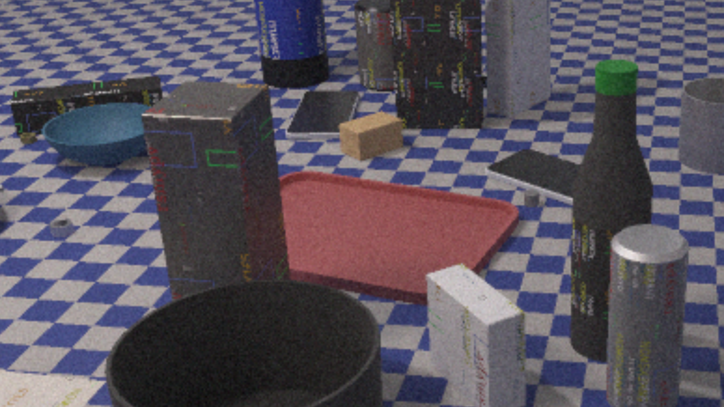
1. Say which is nearer to the lens: the spot at pixel (581, 323) or the spot at pixel (8, 198). Reply in plain English.
Pretty sure it's the spot at pixel (581, 323).
2. Could you estimate how far the box at (217, 185) is from the camera? Reply in plain English.
77.7 centimetres from the camera.
3. Is the spot at pixel (152, 25) more than 100 centimetres from where the picture was taken? True or false?
true
4. Measure the spot at pixel (581, 323) to the box at (217, 185), straight line. Reply in plain English.
Around 29.1 centimetres, point to point.
5. what depth is the spot at pixel (303, 189) at
Reply in plain English.
Around 114.2 centimetres.
6. Let me know the depth of the spot at pixel (618, 385). Reply in plain English.
It's roughly 74.5 centimetres from the lens.
7. Estimate depth: the spot at pixel (530, 77). Reply in plain English.
I'd say 131.0 centimetres.
8. What distance is the spot at pixel (211, 327) from the camera at? Reply in plain English.
Estimated at 78.7 centimetres.
